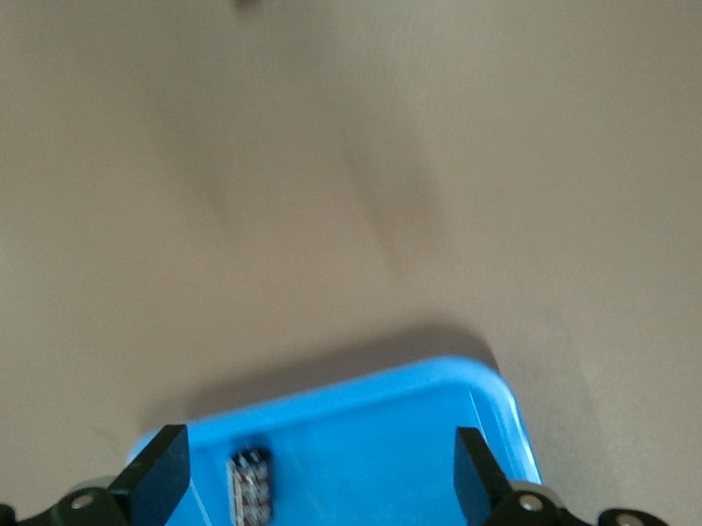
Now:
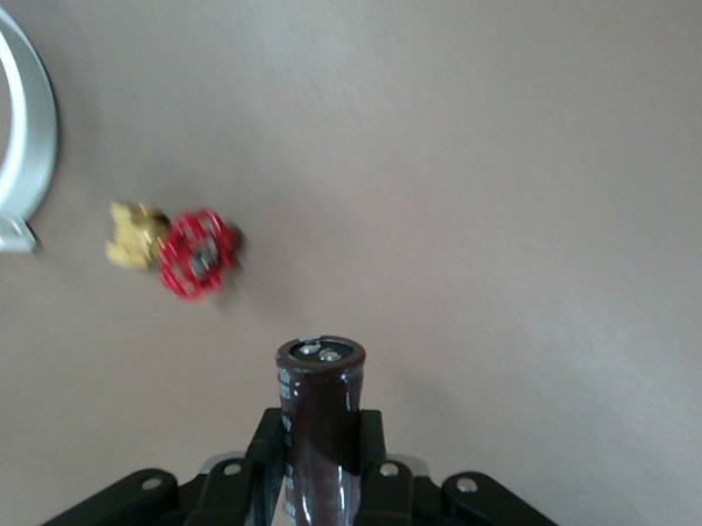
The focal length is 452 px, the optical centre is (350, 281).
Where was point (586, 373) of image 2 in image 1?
[580, 188]
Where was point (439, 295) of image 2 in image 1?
[462, 55]
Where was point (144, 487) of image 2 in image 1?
on the gripper
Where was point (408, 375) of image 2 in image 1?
[400, 135]
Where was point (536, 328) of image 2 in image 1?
[547, 122]
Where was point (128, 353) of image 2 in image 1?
[127, 29]
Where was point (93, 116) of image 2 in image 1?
out of view
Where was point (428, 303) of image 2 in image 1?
[447, 61]
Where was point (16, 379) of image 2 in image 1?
[5, 23]
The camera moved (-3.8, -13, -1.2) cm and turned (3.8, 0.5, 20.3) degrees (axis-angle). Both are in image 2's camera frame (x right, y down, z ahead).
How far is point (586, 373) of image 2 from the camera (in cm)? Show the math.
Match in image 1: (580, 188)
Lens distortion: small
Corrected for the turn = (580, 188) rotated by (-3.8, -0.5, -20.3) degrees = (531, 147)
Disparity in y = 147 - 373 = -226 px
Pixels from centre = 147 - 281 = -134 px
Depth = (focal length × move down - pixels from centre × move ahead) / disparity = (452 × (-13) - (-134) × (-1.2)) / (-226) = (-5876 - 160.8) / (-226) = -6036.8 / (-226) = 26.7 cm
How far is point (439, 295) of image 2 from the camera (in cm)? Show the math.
Match in image 1: (462, 55)
Lens distortion: small
Corrected for the turn = (462, 55) rotated by (-3.8, -0.5, -20.3) degrees = (377, 68)
Disparity in y = 68 - 295 = -227 px
Pixels from centre = 68 - 281 = -213 px
Depth = (focal length × move down - pixels from centre × move ahead) / disparity = (452 × (-13) - (-213) × (-1.2)) / (-227) = (-5876 - 255.6) / (-227) = -6131.6 / (-227) = 27.0 cm
